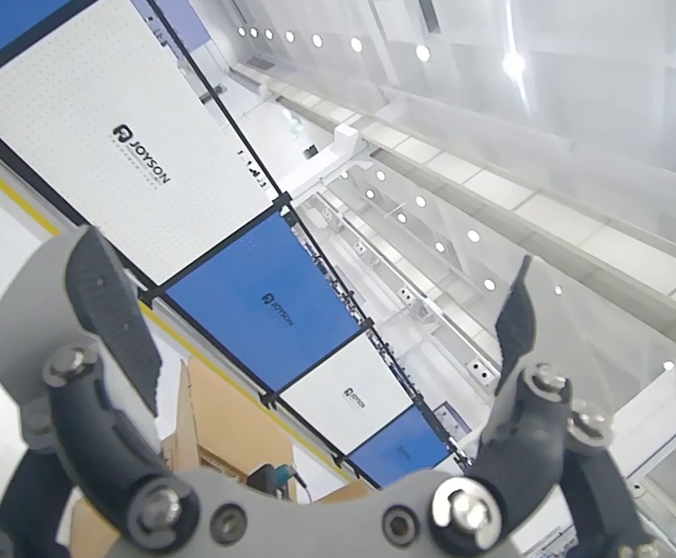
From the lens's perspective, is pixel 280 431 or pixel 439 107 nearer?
pixel 280 431

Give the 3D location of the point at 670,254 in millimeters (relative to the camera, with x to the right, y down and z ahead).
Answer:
(5931, -421, 7372)

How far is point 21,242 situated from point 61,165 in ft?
1.866

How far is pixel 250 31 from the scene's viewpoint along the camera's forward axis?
12683mm

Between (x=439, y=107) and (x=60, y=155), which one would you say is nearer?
(x=60, y=155)

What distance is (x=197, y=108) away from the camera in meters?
2.231

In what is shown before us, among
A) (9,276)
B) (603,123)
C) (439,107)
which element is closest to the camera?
(9,276)

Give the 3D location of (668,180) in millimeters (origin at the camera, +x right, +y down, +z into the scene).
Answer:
(6016, -1778, 7364)

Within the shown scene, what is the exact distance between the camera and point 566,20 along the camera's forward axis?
22.795ft

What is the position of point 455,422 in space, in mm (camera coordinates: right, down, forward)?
(2483, 3025, 9096)

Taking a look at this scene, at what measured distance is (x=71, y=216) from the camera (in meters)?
2.276

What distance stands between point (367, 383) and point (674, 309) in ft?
21.145

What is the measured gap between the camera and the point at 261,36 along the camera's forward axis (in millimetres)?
12848

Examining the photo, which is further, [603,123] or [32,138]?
[603,123]

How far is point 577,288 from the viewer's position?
8.605 m

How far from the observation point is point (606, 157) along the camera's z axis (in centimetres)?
792.7

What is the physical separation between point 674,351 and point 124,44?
30.957ft

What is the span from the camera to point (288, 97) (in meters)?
12.560

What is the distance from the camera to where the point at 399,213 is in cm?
1248.9

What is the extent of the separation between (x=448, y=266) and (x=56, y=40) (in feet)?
36.438

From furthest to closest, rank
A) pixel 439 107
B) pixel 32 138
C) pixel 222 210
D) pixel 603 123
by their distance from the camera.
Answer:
1. pixel 439 107
2. pixel 603 123
3. pixel 222 210
4. pixel 32 138

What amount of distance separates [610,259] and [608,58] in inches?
142.05

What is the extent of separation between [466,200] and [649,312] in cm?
462.3
